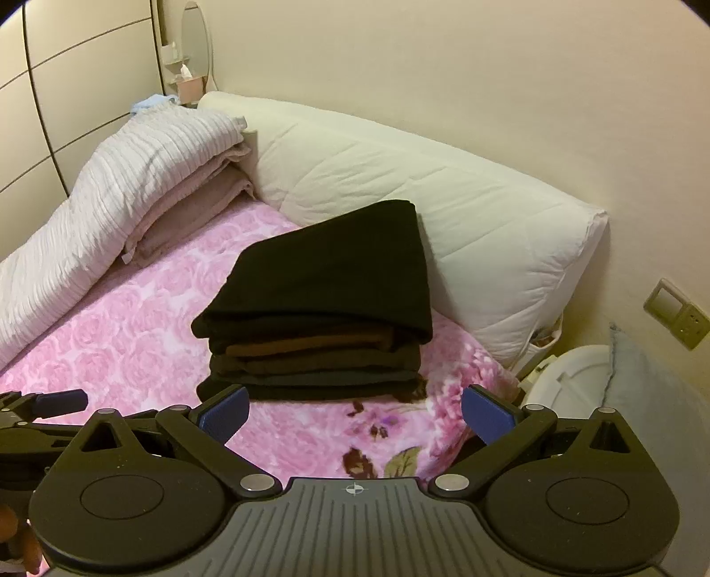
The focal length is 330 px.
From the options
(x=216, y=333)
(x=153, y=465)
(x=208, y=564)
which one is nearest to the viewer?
(x=208, y=564)

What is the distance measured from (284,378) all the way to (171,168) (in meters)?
0.640

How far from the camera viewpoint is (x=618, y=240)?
49.5cm

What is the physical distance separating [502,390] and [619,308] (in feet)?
1.122

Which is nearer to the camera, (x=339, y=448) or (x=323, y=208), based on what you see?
(x=339, y=448)

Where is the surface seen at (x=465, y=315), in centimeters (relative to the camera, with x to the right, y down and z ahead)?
(22.9, 1.7, 62.0)

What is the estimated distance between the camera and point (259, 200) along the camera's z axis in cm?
97.9

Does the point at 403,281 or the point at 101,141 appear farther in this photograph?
the point at 101,141

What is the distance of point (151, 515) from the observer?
1.64 inches

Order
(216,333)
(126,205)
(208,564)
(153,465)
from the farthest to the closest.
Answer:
(126,205) → (216,333) → (153,465) → (208,564)

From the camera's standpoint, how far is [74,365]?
605 millimetres

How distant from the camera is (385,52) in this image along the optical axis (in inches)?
24.98

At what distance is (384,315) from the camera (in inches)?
17.25

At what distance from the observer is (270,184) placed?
901 millimetres

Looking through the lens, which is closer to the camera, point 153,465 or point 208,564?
point 208,564

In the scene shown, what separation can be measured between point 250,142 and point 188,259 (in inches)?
15.54

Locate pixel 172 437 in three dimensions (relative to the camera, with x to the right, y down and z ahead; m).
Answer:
(-0.044, 0.033, 0.071)

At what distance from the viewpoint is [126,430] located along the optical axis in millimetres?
67

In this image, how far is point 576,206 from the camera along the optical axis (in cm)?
46.2

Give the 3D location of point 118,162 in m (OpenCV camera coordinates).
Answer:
(-0.688, -0.432, 0.749)

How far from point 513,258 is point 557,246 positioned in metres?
0.083

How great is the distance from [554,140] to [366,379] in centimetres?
57.4

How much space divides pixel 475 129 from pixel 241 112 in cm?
74.2
